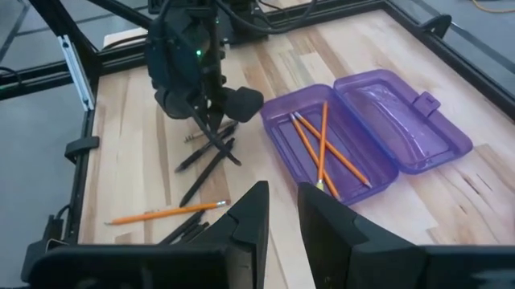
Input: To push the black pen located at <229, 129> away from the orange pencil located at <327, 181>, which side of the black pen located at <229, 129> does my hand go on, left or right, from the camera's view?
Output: right
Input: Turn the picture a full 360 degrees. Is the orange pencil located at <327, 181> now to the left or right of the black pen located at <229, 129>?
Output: right
